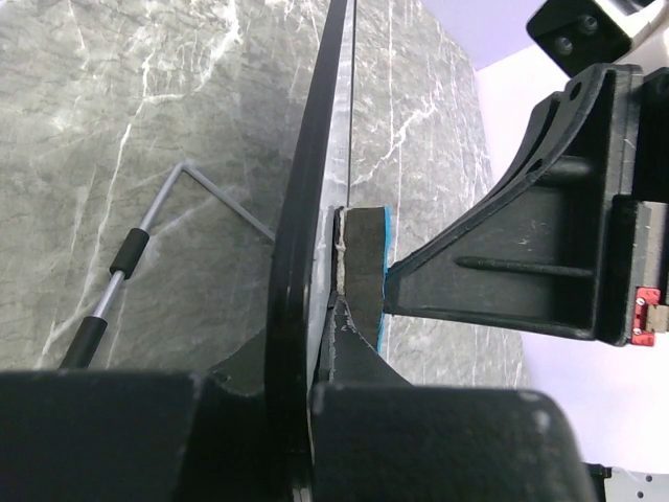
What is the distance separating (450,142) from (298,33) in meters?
0.35

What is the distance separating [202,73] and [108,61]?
67 millimetres

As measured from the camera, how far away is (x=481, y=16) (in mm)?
734

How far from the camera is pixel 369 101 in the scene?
47.2 cm

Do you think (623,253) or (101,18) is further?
(101,18)

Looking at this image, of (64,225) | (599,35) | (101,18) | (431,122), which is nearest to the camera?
(599,35)

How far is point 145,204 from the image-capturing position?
0.24 m

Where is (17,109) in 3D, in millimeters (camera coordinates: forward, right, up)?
(196, -153, 70)

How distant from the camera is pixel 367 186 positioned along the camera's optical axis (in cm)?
43.4

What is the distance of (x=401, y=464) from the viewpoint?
3.0cm

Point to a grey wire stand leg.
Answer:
(161, 198)

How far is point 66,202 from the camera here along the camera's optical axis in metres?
0.20

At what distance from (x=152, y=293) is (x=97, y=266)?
3.2 centimetres

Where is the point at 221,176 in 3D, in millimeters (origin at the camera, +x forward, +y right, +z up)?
(285, -78, 54)

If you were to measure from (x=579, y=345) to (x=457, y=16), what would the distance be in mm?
638

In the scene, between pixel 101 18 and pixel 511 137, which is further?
pixel 511 137

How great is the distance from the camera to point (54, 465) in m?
0.03

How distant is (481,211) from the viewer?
0.521ft
